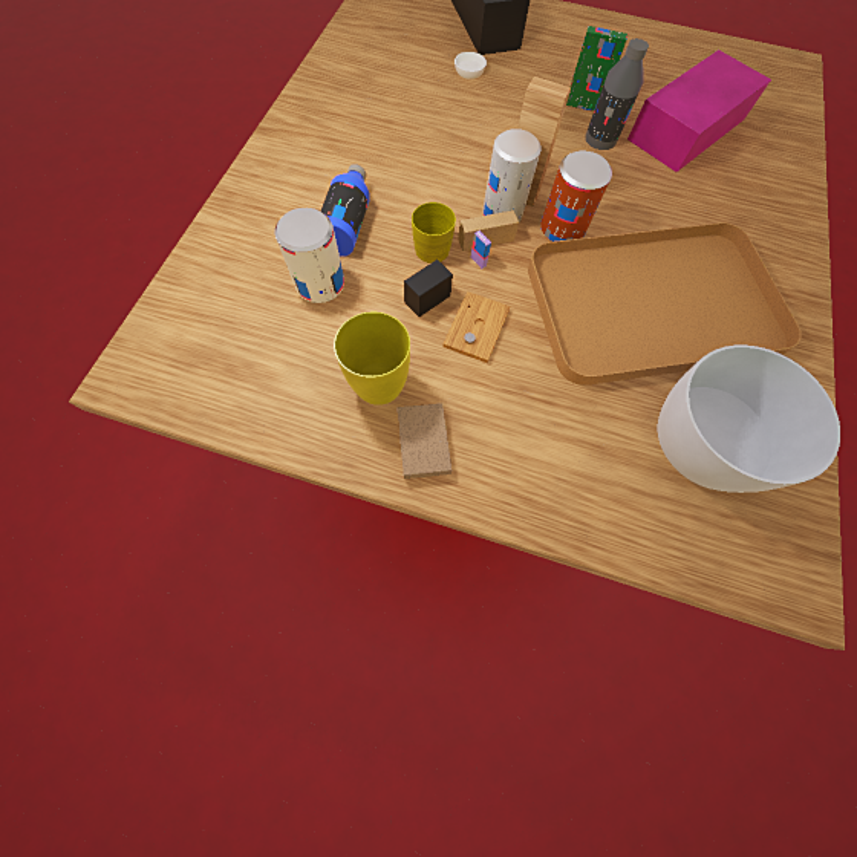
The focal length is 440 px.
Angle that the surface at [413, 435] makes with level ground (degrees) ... 0
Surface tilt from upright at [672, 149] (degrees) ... 0
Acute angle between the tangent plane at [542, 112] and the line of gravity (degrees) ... 0
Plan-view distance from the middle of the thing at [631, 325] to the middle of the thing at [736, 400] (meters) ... 0.220
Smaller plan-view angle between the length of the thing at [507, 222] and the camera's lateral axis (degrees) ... 15
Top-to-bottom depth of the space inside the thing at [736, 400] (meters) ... 0.084
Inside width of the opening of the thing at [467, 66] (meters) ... 0.058
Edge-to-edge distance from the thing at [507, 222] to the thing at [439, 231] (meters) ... 0.015
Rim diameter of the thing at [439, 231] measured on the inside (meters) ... 0.062
